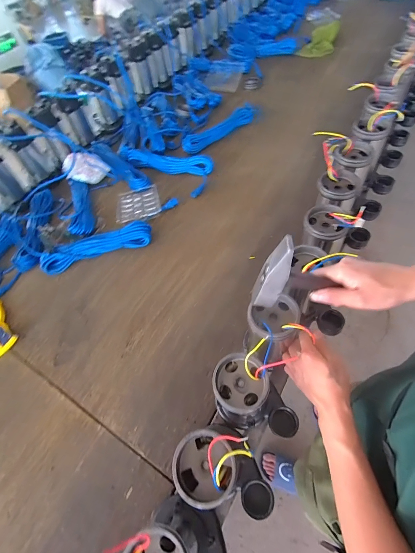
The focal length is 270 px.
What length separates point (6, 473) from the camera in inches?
22.64

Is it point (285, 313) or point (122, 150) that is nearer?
point (285, 313)

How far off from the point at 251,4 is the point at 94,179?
74.07 inches

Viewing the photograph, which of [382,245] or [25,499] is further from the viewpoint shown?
[382,245]

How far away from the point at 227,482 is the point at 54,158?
1280 millimetres

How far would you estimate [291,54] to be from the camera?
1517mm

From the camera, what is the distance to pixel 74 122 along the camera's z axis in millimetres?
1111

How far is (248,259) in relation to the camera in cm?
82.0

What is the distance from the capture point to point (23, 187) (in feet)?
3.45

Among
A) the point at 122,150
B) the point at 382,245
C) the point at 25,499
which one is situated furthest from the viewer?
the point at 382,245

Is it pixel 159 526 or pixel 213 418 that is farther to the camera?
pixel 213 418

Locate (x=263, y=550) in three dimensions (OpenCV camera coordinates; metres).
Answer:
(0.213, 1.036, 1.027)

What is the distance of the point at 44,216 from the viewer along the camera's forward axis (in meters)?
0.98

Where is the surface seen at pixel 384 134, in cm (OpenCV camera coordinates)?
(46.9, -37.6, 72.1)

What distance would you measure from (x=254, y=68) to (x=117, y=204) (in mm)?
1089

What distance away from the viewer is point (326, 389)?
1.368 feet

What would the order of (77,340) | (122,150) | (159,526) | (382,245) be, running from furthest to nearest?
(382,245)
(122,150)
(77,340)
(159,526)

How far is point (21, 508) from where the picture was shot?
0.54 metres

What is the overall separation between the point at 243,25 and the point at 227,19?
0.12m

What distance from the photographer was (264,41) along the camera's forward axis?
5.124 feet

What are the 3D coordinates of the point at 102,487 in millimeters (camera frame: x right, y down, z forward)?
(-206, 414, 534)

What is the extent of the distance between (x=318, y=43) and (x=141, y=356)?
1.87m

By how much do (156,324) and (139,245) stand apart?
0.915 ft
